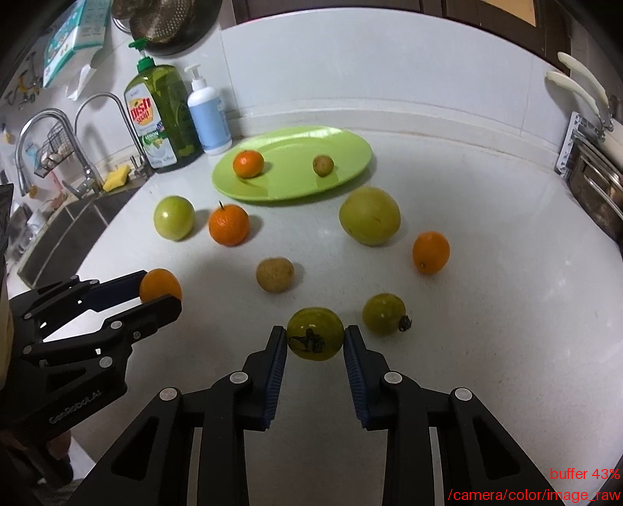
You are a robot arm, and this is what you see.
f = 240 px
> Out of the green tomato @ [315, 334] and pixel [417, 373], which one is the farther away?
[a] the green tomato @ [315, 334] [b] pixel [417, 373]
[b]
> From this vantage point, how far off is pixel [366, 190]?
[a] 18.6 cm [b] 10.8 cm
[a]
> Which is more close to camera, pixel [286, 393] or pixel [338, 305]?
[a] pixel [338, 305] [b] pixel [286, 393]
[b]
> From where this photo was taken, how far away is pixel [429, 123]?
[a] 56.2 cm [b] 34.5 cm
[b]
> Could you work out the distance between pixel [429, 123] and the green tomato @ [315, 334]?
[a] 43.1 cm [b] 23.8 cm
[a]
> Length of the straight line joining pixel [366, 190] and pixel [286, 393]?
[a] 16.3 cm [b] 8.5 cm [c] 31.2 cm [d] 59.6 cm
[a]
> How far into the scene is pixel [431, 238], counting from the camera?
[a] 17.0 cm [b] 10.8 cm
[a]
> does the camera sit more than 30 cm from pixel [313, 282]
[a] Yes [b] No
[b]
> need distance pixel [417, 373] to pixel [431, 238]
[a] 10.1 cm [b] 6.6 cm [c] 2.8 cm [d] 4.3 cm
[a]
